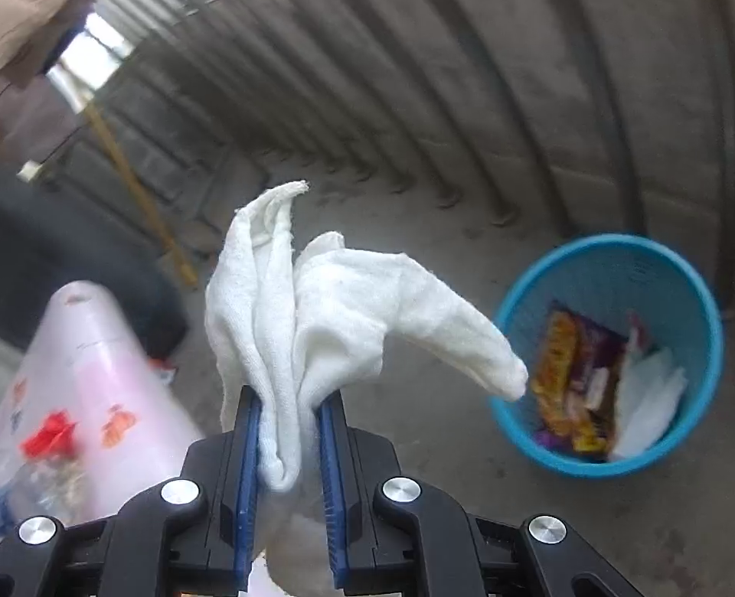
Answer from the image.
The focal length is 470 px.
the spot at pixel (243, 313) compared to the spot at pixel (170, 60), nearer: spot at pixel (243, 313)
proximity winner the spot at pixel (5, 190) vs the crumpled white tissue at (322, 312): crumpled white tissue at (322, 312)
Euclidean distance the spot at pixel (243, 313) to the crumpled white tissue at (322, 312) (cm): 2.0
depth of the spot at pixel (158, 455) (cm): 33.8
closer: the spot at pixel (436, 252) or the spot at pixel (116, 180): spot at pixel (436, 252)
the spot at pixel (5, 190) distance from the spot at pixel (158, 455) (cm): 107.5
camera-to-spot at pixel (486, 425) distance (cm): 67.0
true distance the spot at pixel (170, 60) to the spot at pixel (116, 180) (cm): 56.7
